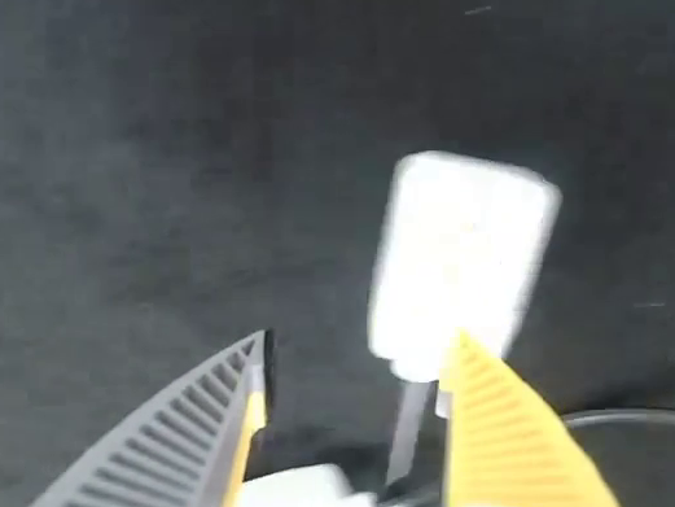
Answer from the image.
**Question:** From the viewpoint of this shot, is pixel (461, 398) under 50 millimetres away?
**Answer:** No

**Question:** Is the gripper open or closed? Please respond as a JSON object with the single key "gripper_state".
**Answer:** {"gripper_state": "open"}

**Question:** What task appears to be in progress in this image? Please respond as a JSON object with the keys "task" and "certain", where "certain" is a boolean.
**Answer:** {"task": "positioning the gripper near white objects on a dark surface, possibly to grasp or manipulate one", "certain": false}

**Question:** What is the depth value of pixel (239, 442)? Don't use digits.
**Answer:** One hundred three millimetres

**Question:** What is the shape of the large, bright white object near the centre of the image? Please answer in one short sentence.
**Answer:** It is roughly rectangular with rounded corners.

**Question:** Give me the range from the camera to the spot at (461, 257). Don't use digits.
**Answer:** One hundred fifty-two millimetres

